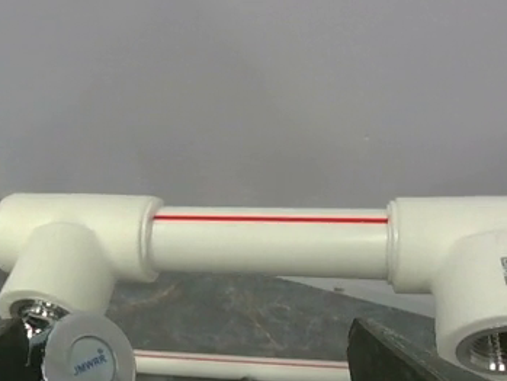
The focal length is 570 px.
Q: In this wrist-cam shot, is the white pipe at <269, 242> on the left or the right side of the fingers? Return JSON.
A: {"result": "right"}
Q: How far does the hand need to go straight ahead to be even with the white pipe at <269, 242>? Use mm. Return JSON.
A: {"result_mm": 51}
